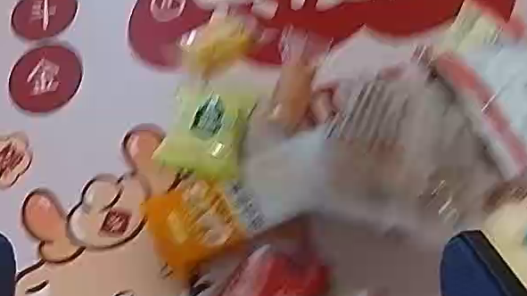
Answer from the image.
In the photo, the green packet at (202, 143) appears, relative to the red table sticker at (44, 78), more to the right.
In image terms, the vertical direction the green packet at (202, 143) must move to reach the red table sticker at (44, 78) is up.
